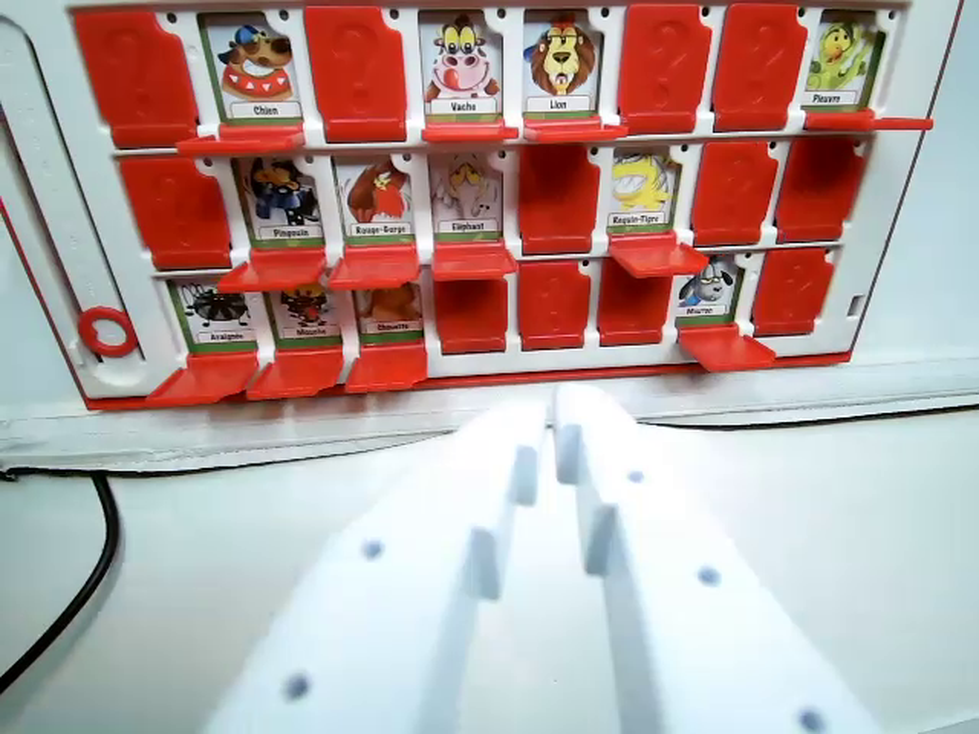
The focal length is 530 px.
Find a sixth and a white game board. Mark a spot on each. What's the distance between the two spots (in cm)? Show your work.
Sixth: pixel (632, 303), depth ≈ 21.0 cm
White game board: pixel (61, 230), depth ≈ 17.8 cm
Gap across the image ≈ 20.2 cm
Depth gap = 21.0 - 17.8 = 3.2 cm
Total distance = √(gap across the image² + depth gap²) = √(20.2² + 3.2²) = 20.5 cm
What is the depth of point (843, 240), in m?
0.206
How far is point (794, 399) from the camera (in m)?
0.235
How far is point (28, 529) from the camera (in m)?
0.214
